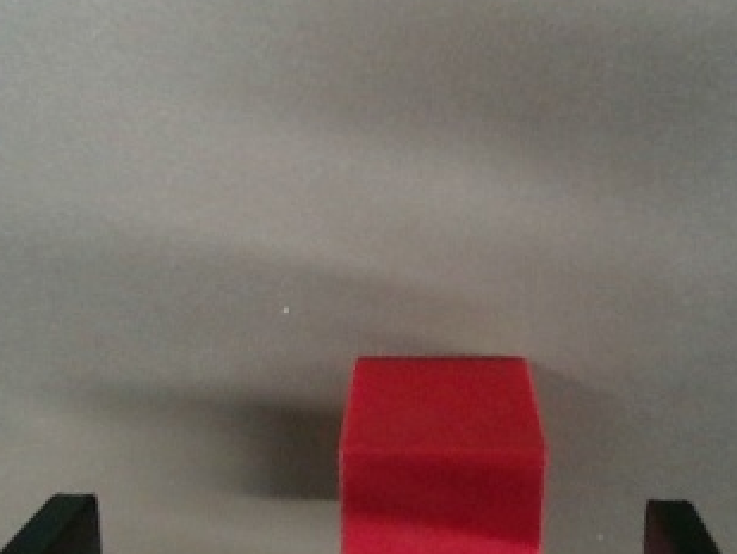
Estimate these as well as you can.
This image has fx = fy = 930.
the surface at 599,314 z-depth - 17.8cm
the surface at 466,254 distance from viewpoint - 17.5cm
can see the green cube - False
